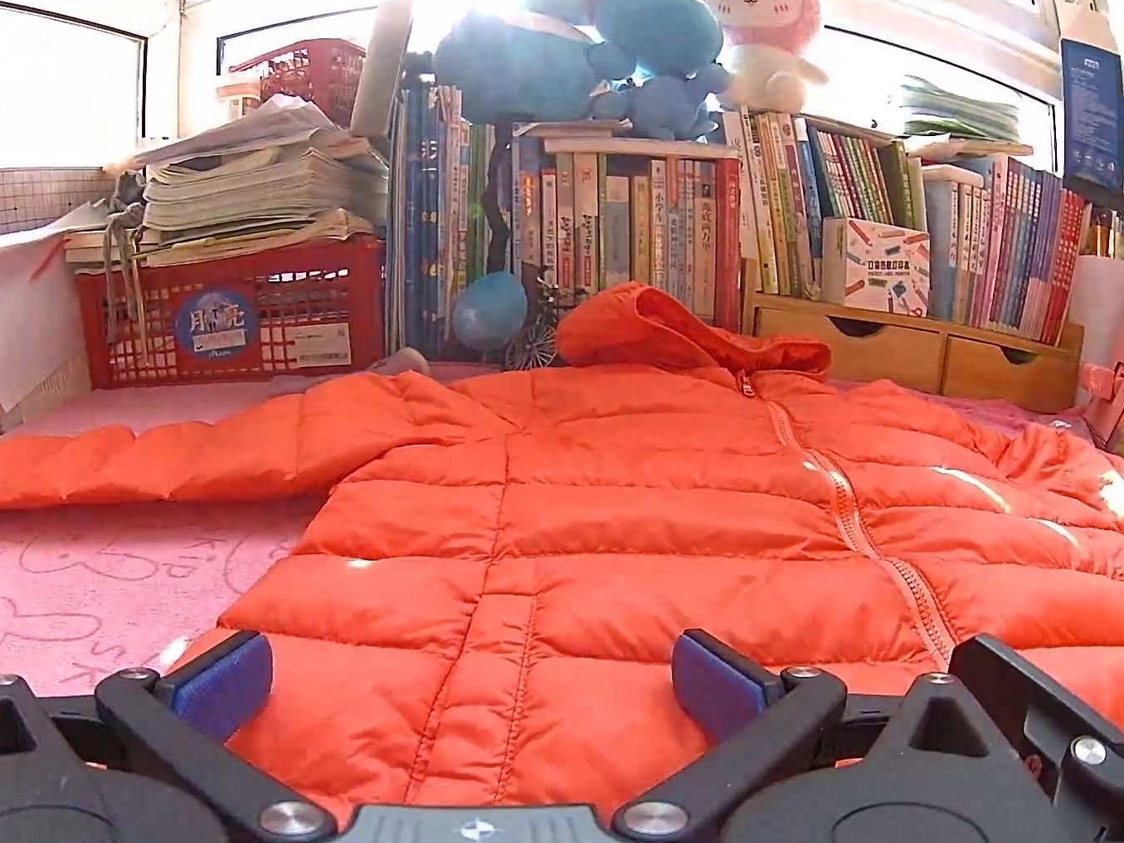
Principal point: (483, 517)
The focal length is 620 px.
(1) in camera coordinates (x right, y down, z forward), what is the position of the blue ball? use cm.
Solution: (1.2, -16.5, 56.3)
